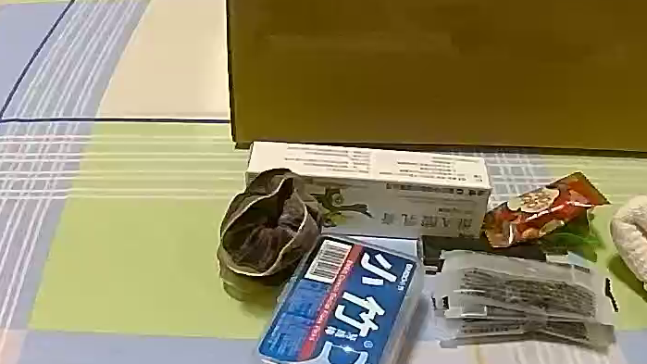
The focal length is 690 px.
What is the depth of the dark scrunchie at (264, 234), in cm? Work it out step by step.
Real size ≈ 4.0 cm
Opposite edges: (230, 206), (298, 262)
Size in the image = √((298 - 230)² + (262 - 206)²) = 88 px
Depth = focal length · real size / size in the image = 690 · 4.0 / 88 = 31.4 cm
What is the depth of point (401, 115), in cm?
41.1
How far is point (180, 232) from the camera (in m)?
0.36
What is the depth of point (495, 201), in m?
0.41
